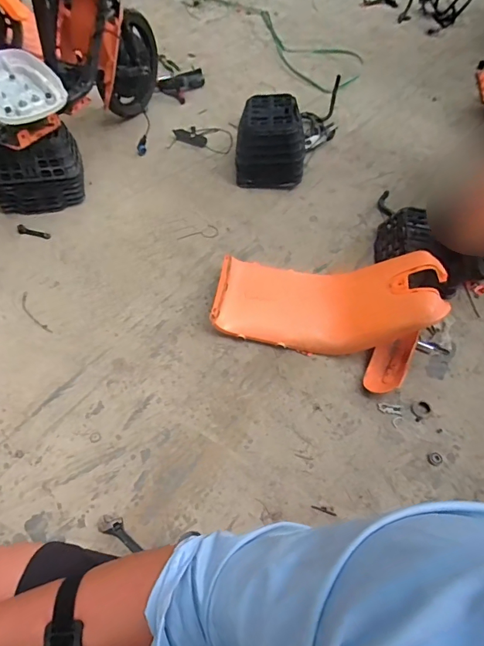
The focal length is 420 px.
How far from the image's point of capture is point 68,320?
1.30 metres

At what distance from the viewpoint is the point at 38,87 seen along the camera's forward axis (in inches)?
56.21

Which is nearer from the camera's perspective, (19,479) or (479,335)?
(19,479)

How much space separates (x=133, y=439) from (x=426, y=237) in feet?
3.63

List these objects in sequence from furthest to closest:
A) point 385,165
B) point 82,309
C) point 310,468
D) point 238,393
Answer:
point 385,165 > point 82,309 > point 238,393 > point 310,468

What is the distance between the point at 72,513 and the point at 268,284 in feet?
2.81

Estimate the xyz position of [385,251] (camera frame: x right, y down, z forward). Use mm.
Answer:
(493, -239, 1494)

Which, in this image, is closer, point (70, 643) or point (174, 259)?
point (70, 643)

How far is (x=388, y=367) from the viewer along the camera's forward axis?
1239mm

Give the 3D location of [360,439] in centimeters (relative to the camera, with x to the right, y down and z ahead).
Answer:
(32.4, 32.2, 112.7)

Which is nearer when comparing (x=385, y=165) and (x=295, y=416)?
(x=295, y=416)

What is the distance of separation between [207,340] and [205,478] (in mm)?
425

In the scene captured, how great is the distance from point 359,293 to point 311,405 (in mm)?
358

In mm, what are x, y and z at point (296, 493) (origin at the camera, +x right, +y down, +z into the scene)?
(138, 433, 1023)

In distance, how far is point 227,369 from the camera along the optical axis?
4.056 ft

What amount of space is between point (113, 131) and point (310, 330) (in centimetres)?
136.0

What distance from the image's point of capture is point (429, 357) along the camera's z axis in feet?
4.22

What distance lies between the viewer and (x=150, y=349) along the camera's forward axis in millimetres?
1261

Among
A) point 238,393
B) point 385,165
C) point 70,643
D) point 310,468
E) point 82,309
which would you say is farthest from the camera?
point 385,165

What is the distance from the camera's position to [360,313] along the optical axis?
1249mm

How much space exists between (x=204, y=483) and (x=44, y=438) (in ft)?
1.48

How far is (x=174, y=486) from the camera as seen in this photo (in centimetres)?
101.9

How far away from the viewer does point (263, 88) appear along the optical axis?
82.89 inches
